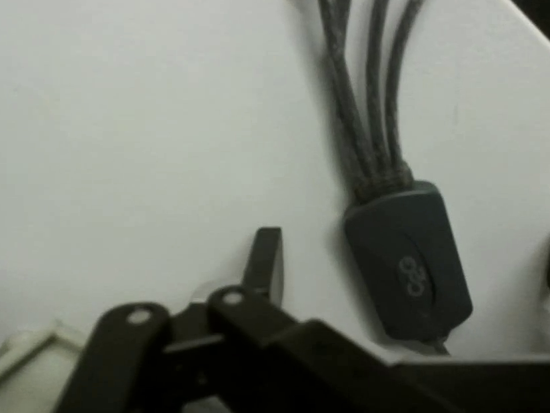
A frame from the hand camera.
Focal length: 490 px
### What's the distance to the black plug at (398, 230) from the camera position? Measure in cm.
13.4 centimetres

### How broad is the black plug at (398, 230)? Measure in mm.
27 millimetres

